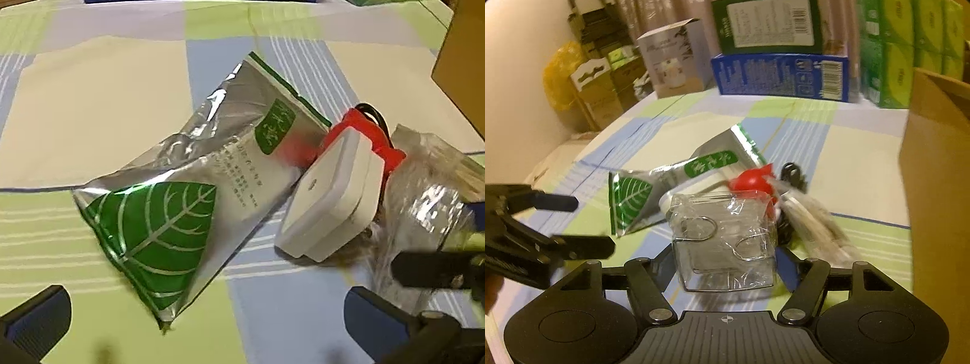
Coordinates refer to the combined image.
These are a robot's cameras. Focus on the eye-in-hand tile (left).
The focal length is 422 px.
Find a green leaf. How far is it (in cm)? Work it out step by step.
Location: (196, 191)
Endpoints: (115, 264), (215, 202)
Span in the image = √((215 - 115)² + (264 - 202)²) = 118 px
Real span ≈ 5.9 cm
Depth = focal length × real span / span in the image = 422 × 5.9 / 118 = 21.1 cm
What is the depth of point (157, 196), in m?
0.210
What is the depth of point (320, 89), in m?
0.350
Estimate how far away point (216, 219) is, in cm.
21.8
